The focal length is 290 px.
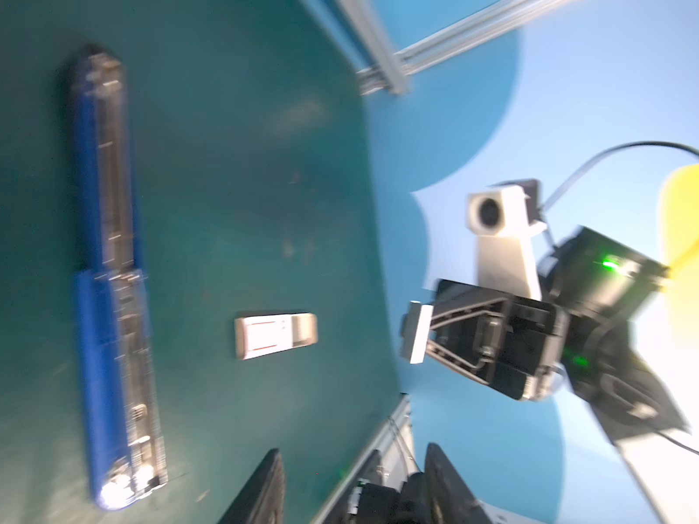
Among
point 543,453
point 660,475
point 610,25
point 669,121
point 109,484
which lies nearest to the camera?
point 109,484

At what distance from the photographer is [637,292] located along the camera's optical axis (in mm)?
221

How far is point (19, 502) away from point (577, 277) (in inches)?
15.68

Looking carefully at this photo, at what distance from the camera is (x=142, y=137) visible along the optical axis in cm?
24.9

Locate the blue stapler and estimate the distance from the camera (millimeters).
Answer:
(108,280), 190 millimeters

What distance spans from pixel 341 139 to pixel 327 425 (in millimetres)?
460

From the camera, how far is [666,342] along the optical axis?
18.72 inches

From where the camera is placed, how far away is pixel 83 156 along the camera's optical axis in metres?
0.204

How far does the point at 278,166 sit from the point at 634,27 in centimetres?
61.5

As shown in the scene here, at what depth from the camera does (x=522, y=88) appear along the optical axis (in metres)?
0.581

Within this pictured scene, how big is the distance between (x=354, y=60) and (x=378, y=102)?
0.301ft

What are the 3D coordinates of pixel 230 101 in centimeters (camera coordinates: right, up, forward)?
(-12.9, 15.9, 33.7)

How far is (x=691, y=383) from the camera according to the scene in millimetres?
459

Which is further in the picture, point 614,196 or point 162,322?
point 614,196

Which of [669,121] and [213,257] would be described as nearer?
[213,257]

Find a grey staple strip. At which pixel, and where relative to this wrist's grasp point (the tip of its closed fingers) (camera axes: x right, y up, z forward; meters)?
(416, 333), offset (0.041, 0.017, 0.090)

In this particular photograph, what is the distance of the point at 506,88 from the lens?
0.592 meters

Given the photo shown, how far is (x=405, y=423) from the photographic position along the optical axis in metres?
0.662

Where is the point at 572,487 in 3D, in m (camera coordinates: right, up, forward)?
(0.449, -0.422, 0.542)
